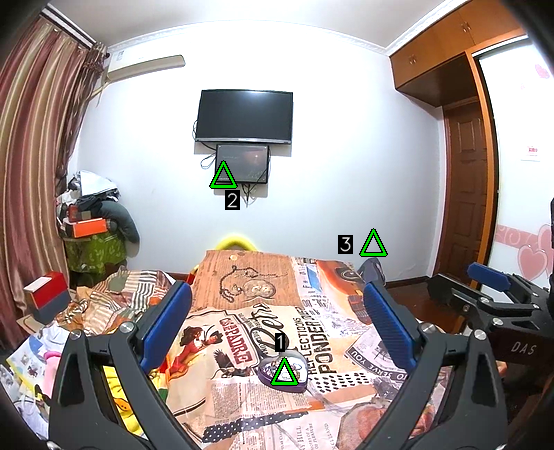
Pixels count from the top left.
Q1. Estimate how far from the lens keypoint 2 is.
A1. 1.50 m

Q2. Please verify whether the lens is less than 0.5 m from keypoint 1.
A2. yes

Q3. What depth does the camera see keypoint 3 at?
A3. 1.82 m

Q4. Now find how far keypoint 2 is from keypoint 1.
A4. 1.39 m

